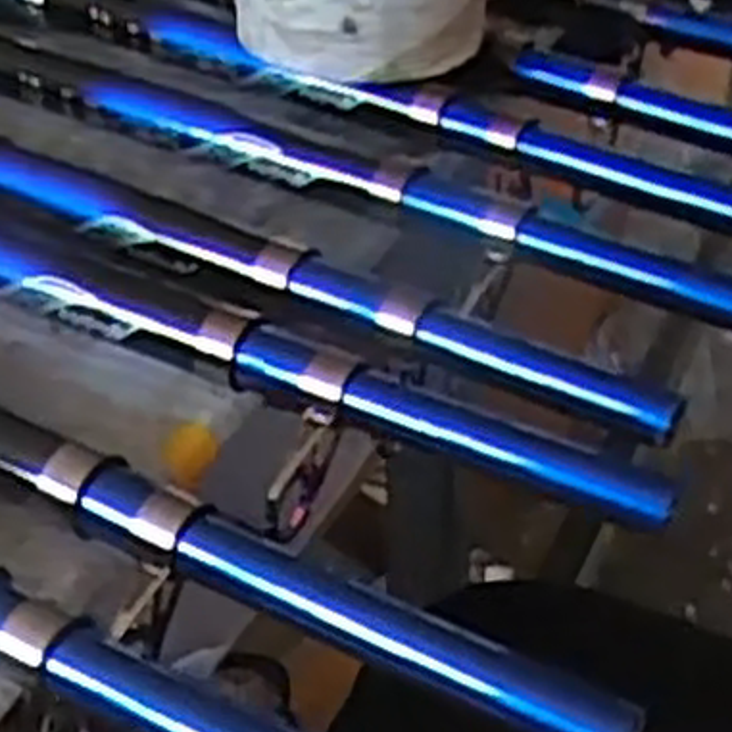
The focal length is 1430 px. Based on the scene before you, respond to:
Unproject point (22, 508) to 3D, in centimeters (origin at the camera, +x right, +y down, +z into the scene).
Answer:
(-7.6, 3.2, 31.7)

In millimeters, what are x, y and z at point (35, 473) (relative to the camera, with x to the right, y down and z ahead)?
(-72, 24, 314)

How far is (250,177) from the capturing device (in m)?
0.439

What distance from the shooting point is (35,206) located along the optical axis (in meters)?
0.413

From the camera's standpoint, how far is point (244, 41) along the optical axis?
18.82 inches

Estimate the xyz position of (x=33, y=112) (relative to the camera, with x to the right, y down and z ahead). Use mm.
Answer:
(-109, -83, 478)

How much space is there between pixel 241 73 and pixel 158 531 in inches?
9.26

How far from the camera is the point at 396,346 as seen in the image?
367mm

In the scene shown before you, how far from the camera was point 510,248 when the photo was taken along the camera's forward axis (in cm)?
40.4

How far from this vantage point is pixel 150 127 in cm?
45.6

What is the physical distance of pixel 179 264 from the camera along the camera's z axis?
1.281 feet

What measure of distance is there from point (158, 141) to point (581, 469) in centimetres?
20.2

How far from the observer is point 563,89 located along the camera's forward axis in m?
0.485

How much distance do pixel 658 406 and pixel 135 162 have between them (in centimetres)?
20.6

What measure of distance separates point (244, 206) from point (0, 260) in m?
0.087

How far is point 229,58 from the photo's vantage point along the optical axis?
495mm
